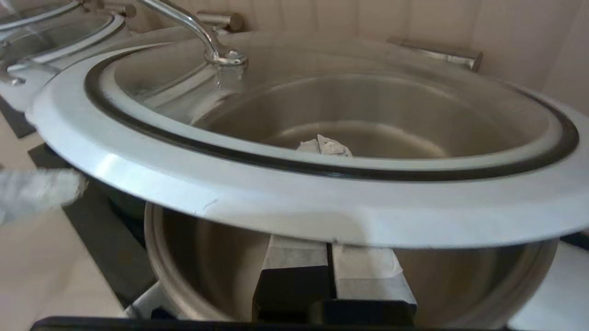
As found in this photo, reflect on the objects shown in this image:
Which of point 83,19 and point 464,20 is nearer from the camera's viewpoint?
point 464,20

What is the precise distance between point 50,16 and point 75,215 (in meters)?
0.84

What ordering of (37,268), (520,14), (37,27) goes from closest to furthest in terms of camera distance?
(520,14), (37,268), (37,27)

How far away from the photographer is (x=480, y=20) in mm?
313

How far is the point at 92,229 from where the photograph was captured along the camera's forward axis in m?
0.39

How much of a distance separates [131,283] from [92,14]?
33.35 inches

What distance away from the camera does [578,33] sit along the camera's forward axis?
0.879 feet

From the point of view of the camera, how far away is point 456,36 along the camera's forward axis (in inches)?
13.30

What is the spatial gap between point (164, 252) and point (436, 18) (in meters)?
0.38

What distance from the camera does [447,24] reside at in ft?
1.11

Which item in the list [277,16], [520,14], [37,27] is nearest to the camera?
[520,14]

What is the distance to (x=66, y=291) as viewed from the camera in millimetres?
324

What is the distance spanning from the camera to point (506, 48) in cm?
31.0

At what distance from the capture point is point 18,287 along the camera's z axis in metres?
0.34

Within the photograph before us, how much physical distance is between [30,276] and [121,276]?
12.6cm

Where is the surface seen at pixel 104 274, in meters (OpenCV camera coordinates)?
(-0.217, 0.125, 0.332)

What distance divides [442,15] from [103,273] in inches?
19.50

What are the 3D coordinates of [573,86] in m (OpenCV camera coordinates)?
(0.285, -0.081, 0.290)

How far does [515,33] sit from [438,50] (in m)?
0.07

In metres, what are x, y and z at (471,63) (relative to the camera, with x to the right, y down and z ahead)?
(0.194, -0.112, 0.312)

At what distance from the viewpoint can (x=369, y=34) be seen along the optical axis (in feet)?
1.35

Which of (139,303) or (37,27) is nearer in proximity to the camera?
(139,303)

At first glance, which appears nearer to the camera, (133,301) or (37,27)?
(133,301)
